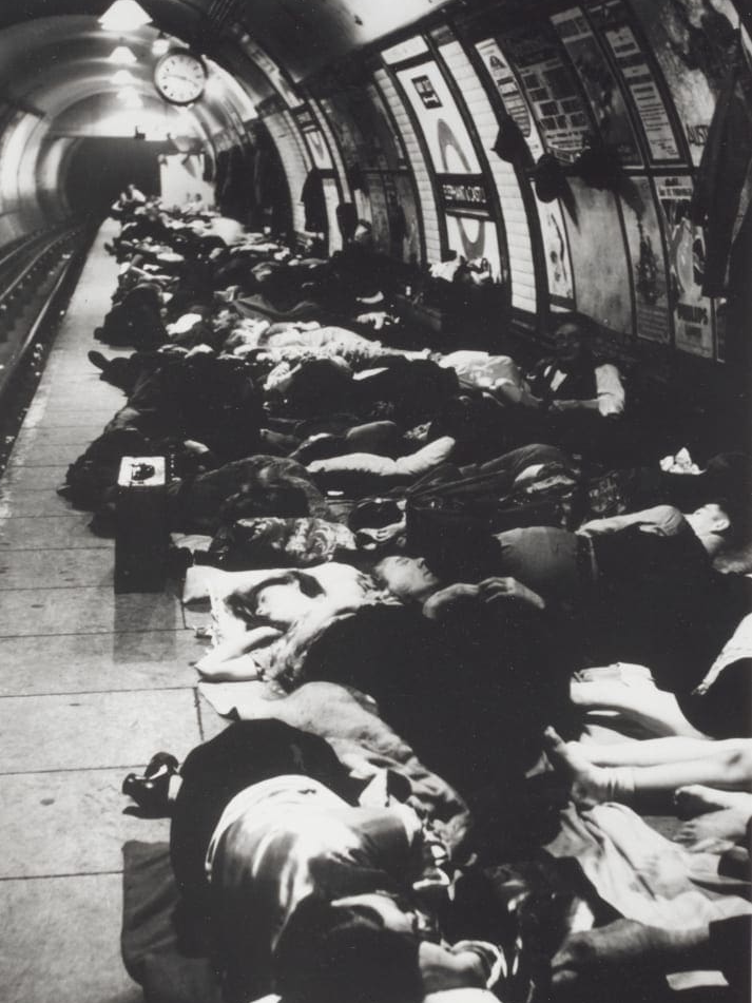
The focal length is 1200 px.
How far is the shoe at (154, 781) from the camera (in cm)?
392.0
